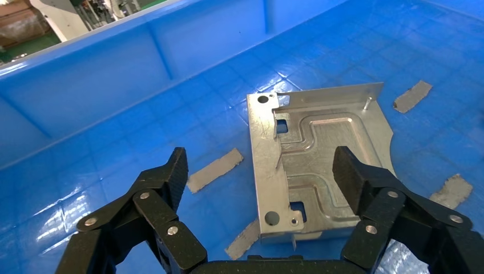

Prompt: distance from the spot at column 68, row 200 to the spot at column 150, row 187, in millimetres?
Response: 199 mm.

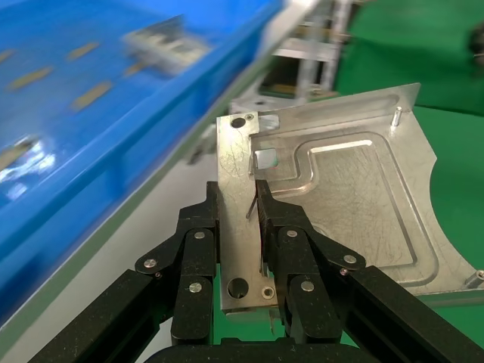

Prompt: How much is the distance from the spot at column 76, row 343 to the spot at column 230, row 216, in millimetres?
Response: 89 mm.

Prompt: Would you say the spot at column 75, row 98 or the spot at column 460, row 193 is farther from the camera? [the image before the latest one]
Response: The spot at column 75, row 98.

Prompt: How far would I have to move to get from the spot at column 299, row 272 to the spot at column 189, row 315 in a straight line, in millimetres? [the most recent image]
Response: 36 mm.

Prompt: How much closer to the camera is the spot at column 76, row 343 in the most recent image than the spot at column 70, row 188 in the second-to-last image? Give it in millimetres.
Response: 192 mm.

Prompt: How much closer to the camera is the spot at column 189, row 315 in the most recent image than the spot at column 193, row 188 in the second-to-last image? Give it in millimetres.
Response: 165 mm.

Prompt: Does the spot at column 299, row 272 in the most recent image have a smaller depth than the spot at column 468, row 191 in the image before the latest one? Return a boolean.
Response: True

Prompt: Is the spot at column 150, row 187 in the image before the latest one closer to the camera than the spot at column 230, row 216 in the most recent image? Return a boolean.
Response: True

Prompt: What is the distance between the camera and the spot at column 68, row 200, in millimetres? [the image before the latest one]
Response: 257 mm.

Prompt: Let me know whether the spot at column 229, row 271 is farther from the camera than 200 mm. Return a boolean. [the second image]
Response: False

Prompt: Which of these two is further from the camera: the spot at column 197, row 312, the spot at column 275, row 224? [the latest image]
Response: The spot at column 275, row 224.

